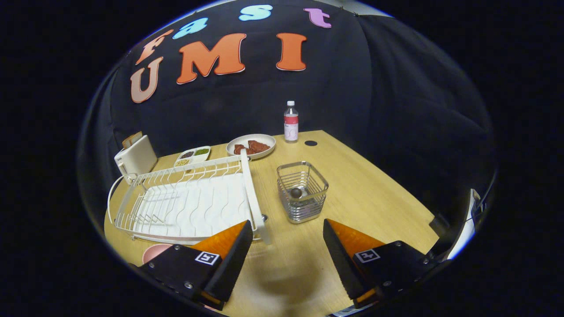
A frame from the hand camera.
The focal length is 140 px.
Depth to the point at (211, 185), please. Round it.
0.36 m
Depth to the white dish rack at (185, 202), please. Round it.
0.30 m
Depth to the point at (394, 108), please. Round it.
0.56 m
